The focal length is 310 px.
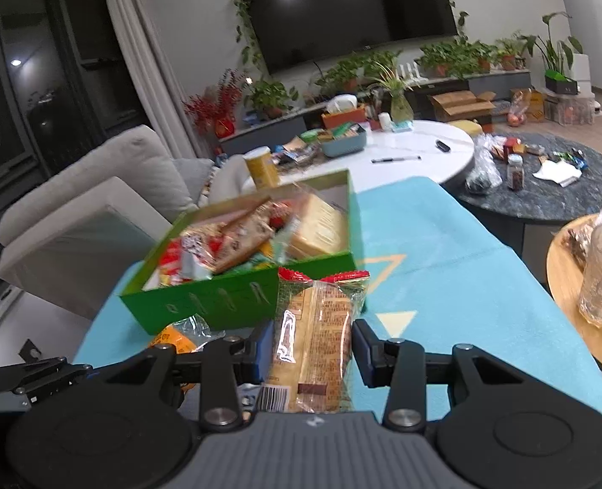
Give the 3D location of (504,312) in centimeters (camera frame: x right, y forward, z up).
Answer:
(17.2, 22.2, -5.7)

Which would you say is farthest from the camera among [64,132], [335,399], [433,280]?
[64,132]

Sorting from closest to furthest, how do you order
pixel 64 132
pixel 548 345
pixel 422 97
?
pixel 548 345, pixel 64 132, pixel 422 97

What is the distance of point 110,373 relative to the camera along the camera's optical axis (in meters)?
0.07

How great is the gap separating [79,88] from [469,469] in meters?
2.19

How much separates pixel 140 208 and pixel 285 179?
0.52 m

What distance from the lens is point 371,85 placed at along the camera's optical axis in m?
2.13

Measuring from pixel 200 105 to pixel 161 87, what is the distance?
1.221 ft

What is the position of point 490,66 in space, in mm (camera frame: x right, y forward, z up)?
(1481, 1866, 1430)

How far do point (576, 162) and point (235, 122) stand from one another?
229.3 cm

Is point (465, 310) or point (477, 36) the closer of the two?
point (465, 310)

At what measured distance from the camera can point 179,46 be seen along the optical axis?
205.2cm

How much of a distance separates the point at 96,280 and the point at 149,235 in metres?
0.24

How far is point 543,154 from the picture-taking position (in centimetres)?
75.1

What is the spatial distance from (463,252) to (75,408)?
0.34m

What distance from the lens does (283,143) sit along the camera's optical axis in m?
2.31

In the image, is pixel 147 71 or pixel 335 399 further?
pixel 147 71

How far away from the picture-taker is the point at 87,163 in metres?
0.54

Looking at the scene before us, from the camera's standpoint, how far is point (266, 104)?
86.05 inches

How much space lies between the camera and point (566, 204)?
0.55 m

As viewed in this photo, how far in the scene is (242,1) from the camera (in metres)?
1.85

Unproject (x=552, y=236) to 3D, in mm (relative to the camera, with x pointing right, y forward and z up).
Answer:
(575, 553, 21)

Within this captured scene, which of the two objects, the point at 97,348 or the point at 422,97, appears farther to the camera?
the point at 422,97
